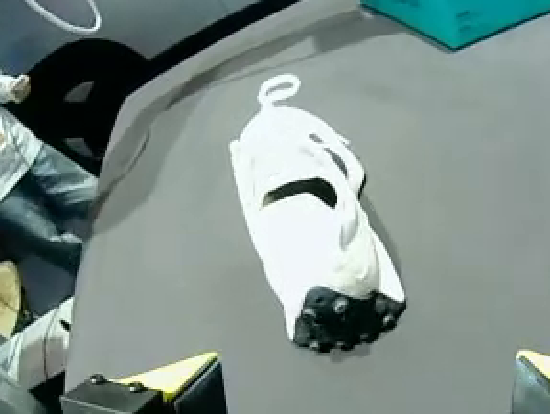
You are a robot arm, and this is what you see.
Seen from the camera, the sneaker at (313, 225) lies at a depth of 0.244 m.
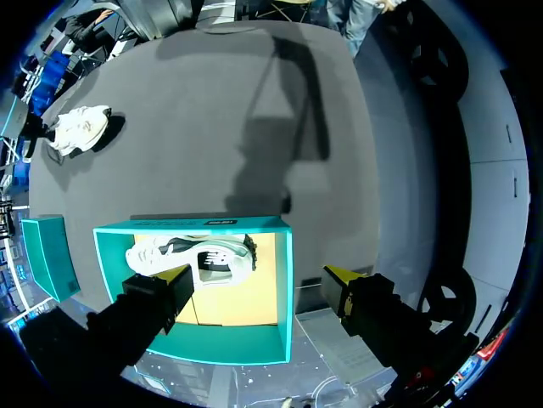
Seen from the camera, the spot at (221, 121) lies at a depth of 0.368 m.
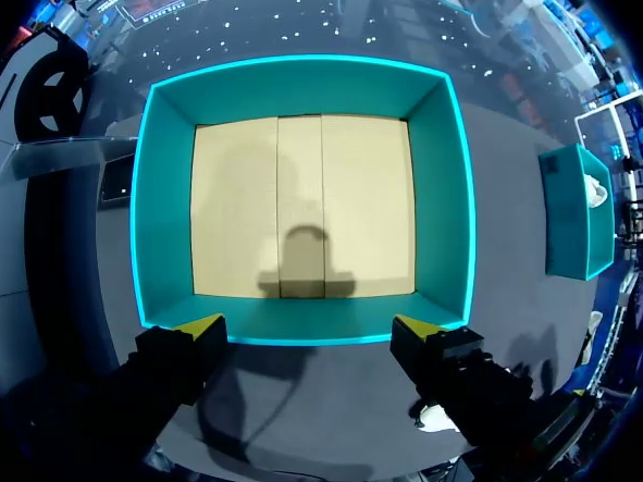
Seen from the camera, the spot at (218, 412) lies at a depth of 0.342 m.
